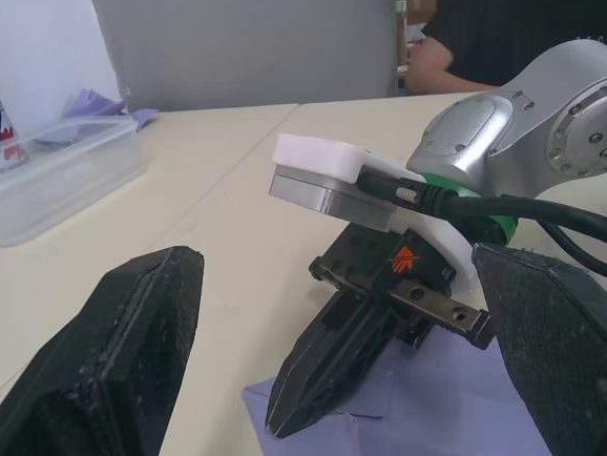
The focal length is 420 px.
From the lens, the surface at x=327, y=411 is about 185 mm away.
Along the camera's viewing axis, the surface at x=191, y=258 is 93 mm out.
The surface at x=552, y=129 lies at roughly 179 mm from the camera.
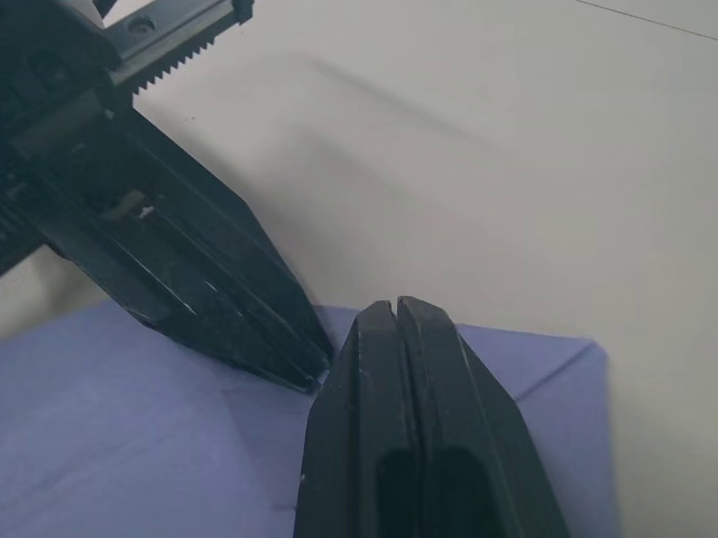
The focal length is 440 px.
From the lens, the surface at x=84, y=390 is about 97 mm away.
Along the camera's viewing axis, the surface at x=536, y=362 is 95 mm out.
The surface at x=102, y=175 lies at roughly 100 mm from the camera.
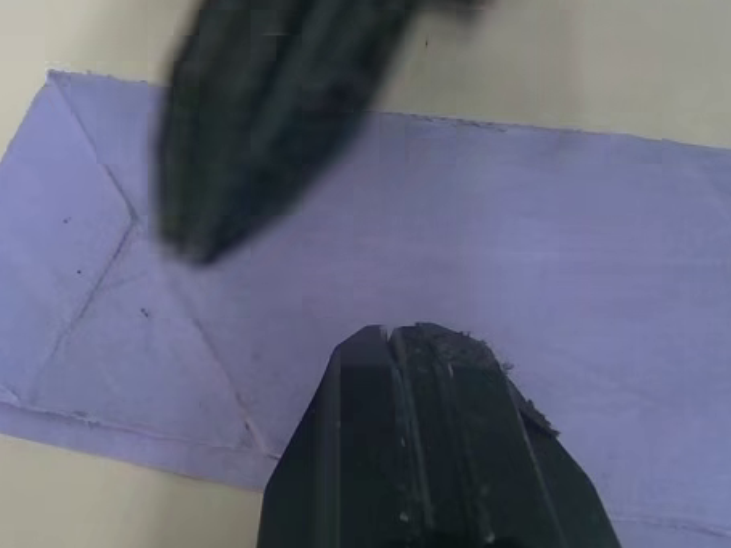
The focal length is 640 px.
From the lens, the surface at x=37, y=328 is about 100 mm away.
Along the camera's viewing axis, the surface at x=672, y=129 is 122 mm out.
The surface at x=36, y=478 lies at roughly 92 mm from the camera.
